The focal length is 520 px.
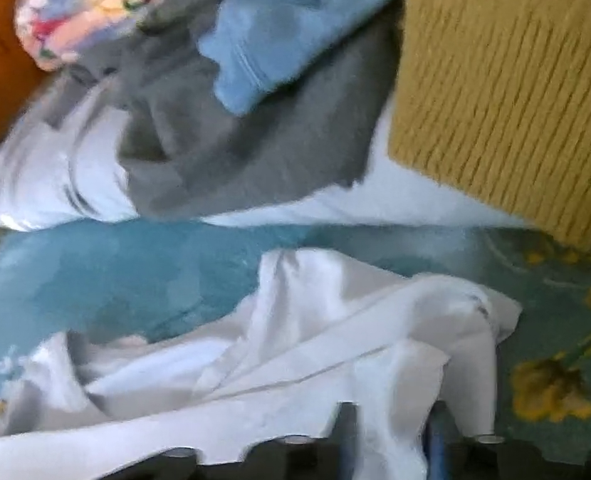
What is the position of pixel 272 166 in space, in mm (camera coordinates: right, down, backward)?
(-11, -33, -242)

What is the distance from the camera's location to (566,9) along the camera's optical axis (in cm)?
15.1

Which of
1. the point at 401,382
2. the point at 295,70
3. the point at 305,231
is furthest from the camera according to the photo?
the point at 305,231

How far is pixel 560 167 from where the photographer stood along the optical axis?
163 mm

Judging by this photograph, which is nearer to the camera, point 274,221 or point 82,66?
point 274,221

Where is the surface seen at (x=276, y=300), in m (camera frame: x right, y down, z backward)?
(-0.009, 0.027, -0.239)

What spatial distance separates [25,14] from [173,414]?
3.586 ft

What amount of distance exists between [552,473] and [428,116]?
14.9 centimetres

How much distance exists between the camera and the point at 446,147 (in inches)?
7.54

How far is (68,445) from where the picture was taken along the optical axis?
24.4cm

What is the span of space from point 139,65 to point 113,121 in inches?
4.09

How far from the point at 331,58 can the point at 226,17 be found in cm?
7.8

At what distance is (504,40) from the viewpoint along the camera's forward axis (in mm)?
168

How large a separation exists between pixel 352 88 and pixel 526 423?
0.510 feet

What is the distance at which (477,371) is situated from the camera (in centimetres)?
16.5

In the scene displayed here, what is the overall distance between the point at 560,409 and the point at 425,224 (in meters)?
0.104

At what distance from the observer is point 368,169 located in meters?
0.230

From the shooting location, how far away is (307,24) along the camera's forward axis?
23.2cm

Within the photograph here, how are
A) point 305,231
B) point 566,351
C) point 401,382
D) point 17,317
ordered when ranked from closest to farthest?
1. point 401,382
2. point 566,351
3. point 305,231
4. point 17,317

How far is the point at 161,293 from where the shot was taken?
32.1 cm

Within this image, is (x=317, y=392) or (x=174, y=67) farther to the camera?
(x=174, y=67)

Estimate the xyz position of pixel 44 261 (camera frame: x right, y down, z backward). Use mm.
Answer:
(-237, 15, -461)

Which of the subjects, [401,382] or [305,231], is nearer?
[401,382]
